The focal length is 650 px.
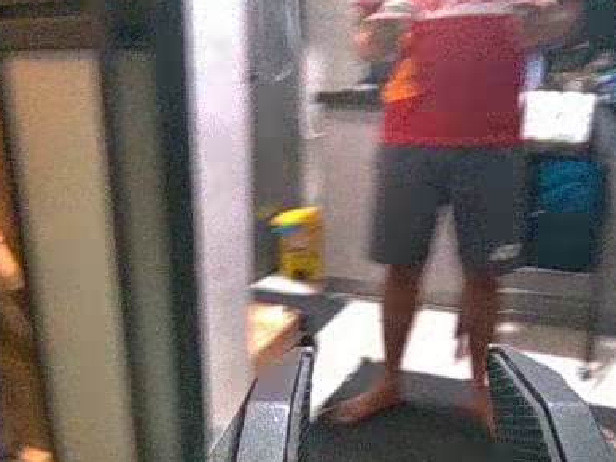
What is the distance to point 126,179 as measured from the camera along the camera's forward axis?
103.4 centimetres

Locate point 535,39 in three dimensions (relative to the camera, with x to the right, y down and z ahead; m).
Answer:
(0.449, -0.376, 1.278)

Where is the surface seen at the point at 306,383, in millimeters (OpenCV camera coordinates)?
(0, 23, 95)

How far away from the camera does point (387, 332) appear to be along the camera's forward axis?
1519mm

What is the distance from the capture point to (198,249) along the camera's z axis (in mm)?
1171

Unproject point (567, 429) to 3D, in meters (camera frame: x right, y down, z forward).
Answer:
(0.033, 0.025, 0.078)

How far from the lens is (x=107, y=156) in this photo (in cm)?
101.2

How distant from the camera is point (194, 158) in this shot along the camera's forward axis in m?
1.146

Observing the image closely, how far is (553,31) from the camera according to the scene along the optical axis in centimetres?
126.6

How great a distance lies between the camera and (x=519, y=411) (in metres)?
0.088

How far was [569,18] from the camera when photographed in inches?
49.71

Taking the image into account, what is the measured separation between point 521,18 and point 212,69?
596 millimetres

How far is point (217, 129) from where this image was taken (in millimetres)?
1204
